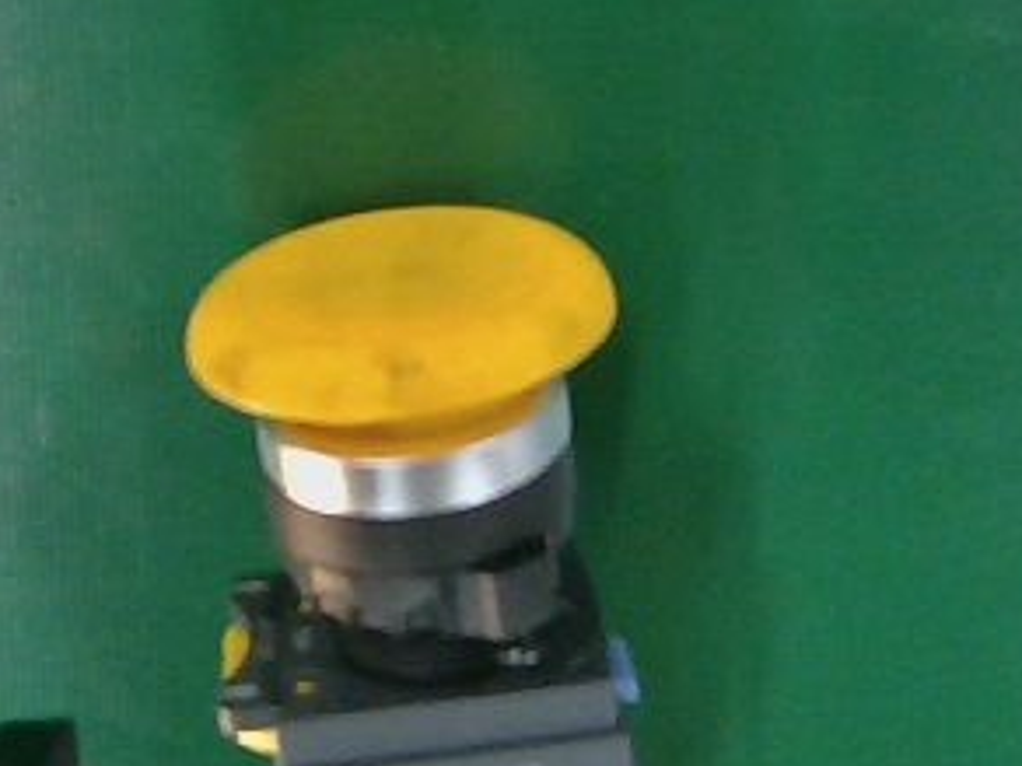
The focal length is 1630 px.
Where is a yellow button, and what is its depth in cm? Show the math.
Location: (386, 330)
Opposite edges: (186, 342), (612, 317)
Size in pixels = √((612 − 186)² + (342 − 317)²) = 427 px
Real size ≈ 4.1 cm
Depth = focal length × real size / size in pixels = 1630 × 4.1 / 427 = 15.7 cm
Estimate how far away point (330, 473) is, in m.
0.150
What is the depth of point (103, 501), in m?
0.174
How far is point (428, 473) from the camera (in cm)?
14.8
